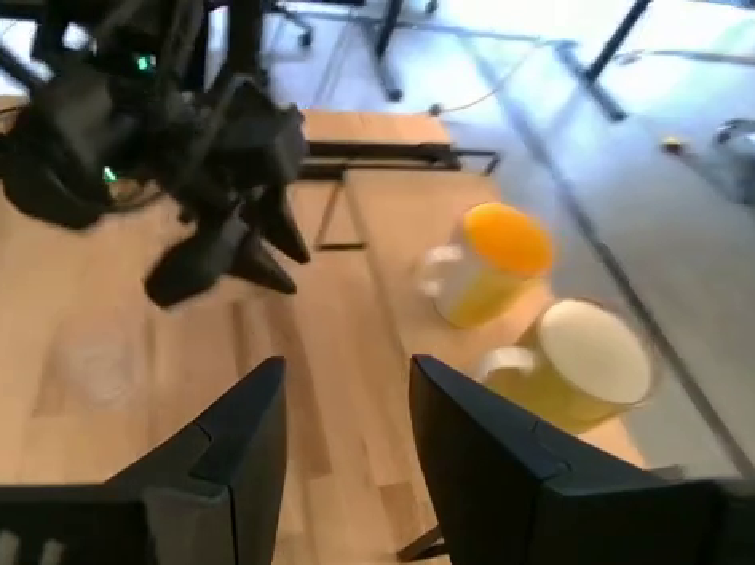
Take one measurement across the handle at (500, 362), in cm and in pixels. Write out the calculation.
Real size ≈ 4.1 cm
Edge pixels: (477, 367), (534, 357)
Size in the image = √((534 - 477)² + (367 - 357)²) = 58 px
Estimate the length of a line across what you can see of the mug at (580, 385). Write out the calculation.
Real size ≈ 8.0 cm
Edge pixels: (533, 325), (606, 419)
Size in the image = √((606 - 533)² + (419 - 325)²) = 119 px
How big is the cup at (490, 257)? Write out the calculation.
Real size ≈ 12.3 cm
Edge pixels: (437, 311), (531, 217)
Size in the image = √((531 - 437)² + (311 - 217)²) = 133 px
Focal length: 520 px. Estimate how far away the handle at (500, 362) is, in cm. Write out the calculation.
Distance = focal length · real size / size in the image = 520 · 4.1 / 58 = 36.8 cm
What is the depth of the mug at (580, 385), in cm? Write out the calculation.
Distance = focal length · real size / size in the image = 520 · 8.0 / 119 = 35.0 cm
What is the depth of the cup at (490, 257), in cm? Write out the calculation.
Distance = focal length · real size / size in the image = 520 · 12.3 / 133 = 48.1 cm
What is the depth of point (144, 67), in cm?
28.9
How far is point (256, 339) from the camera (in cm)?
63.0
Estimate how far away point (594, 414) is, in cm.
35.9
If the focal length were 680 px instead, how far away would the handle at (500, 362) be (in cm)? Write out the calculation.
Distance = focal length · real size / size in the image = 680 · 4.1 / 58 = 48.1 cm
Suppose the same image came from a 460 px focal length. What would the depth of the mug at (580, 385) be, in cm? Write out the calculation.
Distance = focal length · real size / size in the image = 460 · 8.0 / 119 = 30.9 cm
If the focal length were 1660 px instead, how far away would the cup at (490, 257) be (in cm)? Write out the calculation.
Distance = focal length · real size / size in the image = 1660 · 12.3 / 133 = 153.5 cm
